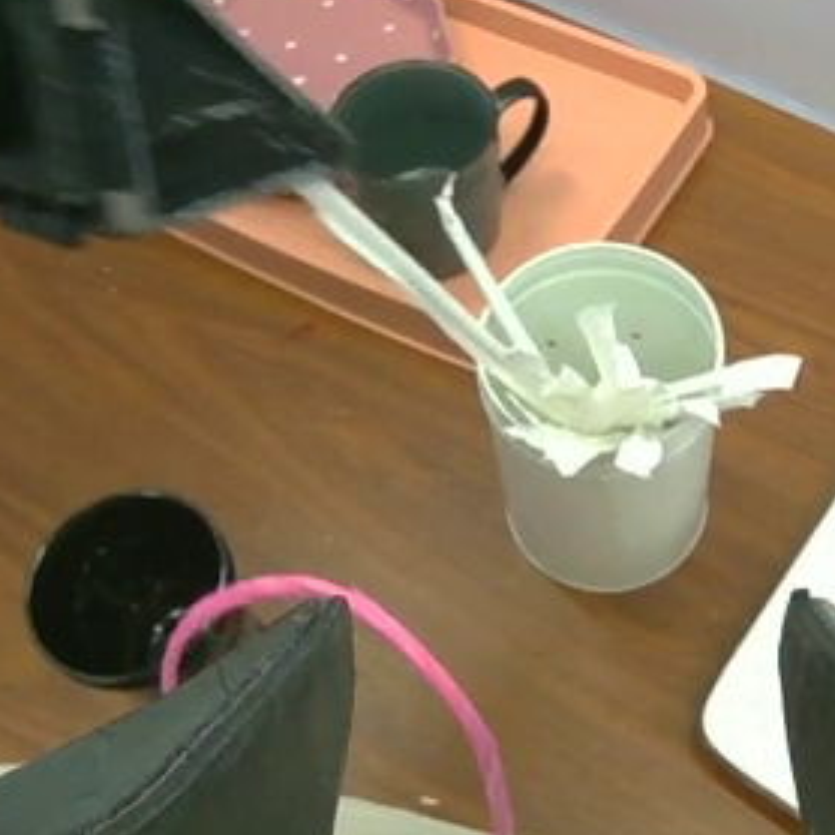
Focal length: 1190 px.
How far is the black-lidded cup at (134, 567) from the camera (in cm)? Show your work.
Actual size ≈ 8.9 cm
Edges: (60, 668), (183, 501)
Size in pixels = √((183 − 60)² + (668 − 501)²) = 207 px
Distance = focal length × actual size ÷ size in pixels = 1190 × 8.9 ÷ 207 = 51.2 cm
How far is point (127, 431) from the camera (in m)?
0.667
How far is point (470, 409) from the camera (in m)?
0.663
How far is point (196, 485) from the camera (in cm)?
64.9
